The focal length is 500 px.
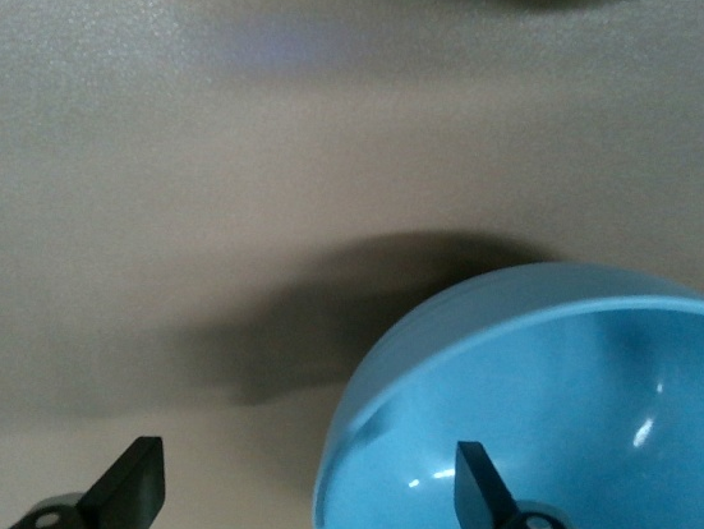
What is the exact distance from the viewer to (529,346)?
0.170 m

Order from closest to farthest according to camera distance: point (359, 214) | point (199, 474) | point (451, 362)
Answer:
point (359, 214)
point (451, 362)
point (199, 474)

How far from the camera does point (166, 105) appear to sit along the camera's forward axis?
0.132 m

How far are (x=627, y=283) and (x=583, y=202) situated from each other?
1.79 inches

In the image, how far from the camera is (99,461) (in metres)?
0.192

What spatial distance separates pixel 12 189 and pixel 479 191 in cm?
13.6

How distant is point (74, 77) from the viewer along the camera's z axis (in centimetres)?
12.8

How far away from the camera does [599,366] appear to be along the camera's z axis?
0.169m

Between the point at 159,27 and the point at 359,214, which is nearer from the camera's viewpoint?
the point at 159,27

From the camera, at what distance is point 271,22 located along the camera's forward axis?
0.125 meters

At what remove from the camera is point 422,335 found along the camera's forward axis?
12.0 centimetres

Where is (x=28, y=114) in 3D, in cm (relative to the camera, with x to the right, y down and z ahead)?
(-8.7, -4.0, 13.1)

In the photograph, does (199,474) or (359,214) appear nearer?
(359,214)

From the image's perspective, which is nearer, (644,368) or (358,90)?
(358,90)

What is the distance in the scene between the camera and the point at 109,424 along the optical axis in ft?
0.599

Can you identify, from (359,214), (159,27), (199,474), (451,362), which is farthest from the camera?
(199,474)

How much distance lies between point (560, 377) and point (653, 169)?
0.074 meters

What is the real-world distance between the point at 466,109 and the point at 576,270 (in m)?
0.052

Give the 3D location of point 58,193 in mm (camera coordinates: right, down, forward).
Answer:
(-85, -21, 141)

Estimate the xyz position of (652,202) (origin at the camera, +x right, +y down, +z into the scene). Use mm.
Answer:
(92, -19, 154)

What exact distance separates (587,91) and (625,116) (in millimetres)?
15

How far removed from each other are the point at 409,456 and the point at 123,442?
11.0 centimetres

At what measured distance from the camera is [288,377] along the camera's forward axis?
6.97 inches
